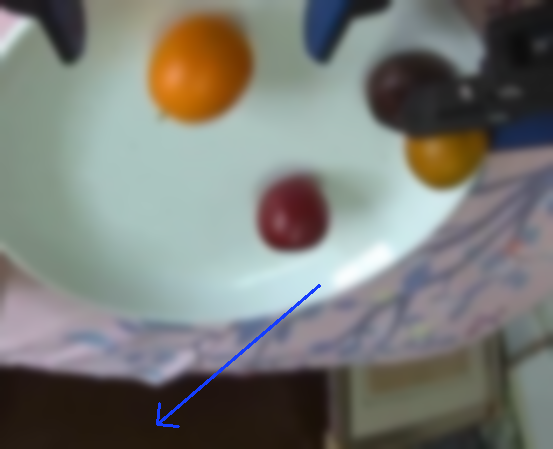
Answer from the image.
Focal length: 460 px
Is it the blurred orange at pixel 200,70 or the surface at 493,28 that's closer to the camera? the surface at 493,28
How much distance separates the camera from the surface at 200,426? around 970 millimeters
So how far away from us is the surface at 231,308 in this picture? around 306 millimeters
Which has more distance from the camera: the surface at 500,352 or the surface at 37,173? the surface at 500,352
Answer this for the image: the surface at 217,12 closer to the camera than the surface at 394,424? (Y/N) Y
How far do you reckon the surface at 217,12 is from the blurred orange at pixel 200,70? around 33 millimeters
